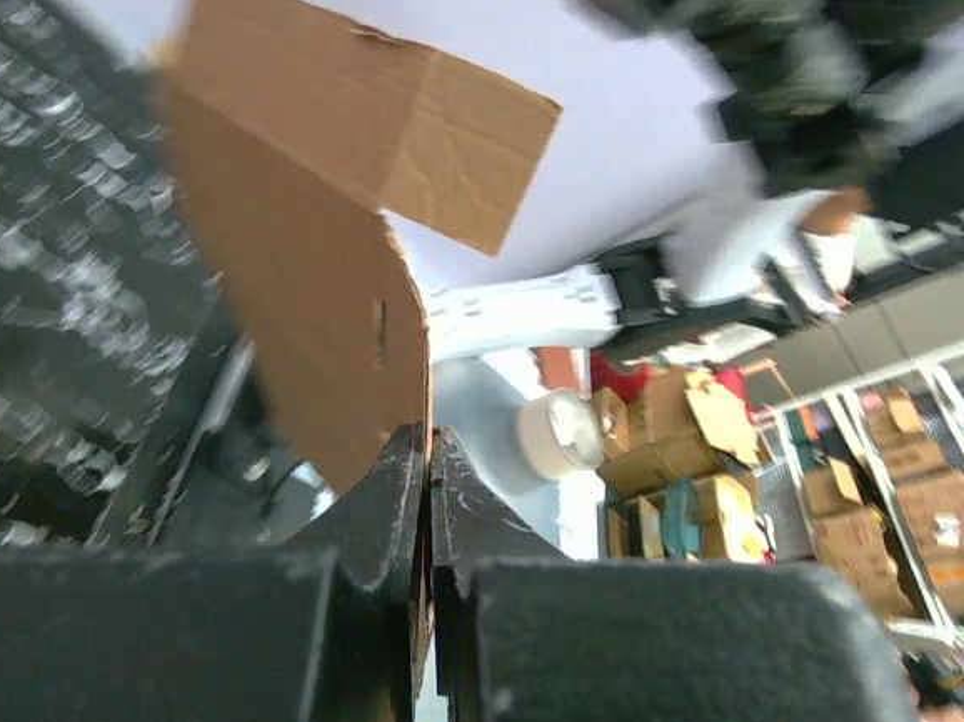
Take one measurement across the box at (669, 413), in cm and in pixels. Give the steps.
Real size ≈ 39.8 cm
Endpoints: (660, 375), (684, 476)
Apparent size = √((684 - 660)² + (476 - 375)²) = 104 px
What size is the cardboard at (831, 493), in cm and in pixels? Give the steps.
Real size ≈ 21.5 cm
Endpoints: (824, 468), (838, 513)
Apparent size = √((838 - 824)² + (513 - 468)²) = 47 px
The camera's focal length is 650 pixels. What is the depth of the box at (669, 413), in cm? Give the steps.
Depth = focal length × real size / apparent size = 650 × 39.8 / 104 = 248.7 cm
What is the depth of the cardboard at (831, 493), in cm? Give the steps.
Depth = focal length × real size / apparent size = 650 × 21.5 / 47 = 297.3 cm
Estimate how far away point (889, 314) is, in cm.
317.9
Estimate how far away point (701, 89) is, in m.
0.65
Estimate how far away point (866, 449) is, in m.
3.08
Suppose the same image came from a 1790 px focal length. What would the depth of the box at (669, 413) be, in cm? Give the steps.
Depth = focal length × real size / apparent size = 1790 × 39.8 / 104 = 685.0 cm
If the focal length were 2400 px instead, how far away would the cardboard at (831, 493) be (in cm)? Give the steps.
Depth = focal length × real size / apparent size = 2400 × 21.5 / 47 = 1097.9 cm
